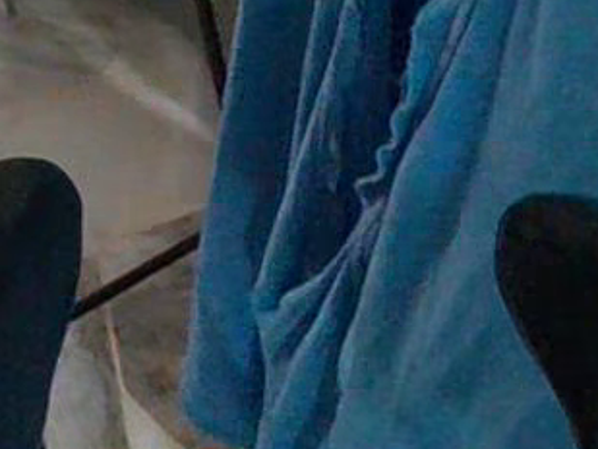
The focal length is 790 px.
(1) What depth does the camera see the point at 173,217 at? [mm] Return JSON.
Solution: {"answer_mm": 962}
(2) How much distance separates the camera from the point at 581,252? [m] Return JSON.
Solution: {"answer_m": 0.089}
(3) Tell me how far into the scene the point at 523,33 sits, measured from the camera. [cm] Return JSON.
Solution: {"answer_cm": 21.9}
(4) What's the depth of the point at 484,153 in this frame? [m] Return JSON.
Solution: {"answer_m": 0.247}
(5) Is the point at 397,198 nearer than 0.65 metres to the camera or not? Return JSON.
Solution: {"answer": true}
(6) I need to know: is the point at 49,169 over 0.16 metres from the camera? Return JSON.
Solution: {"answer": false}
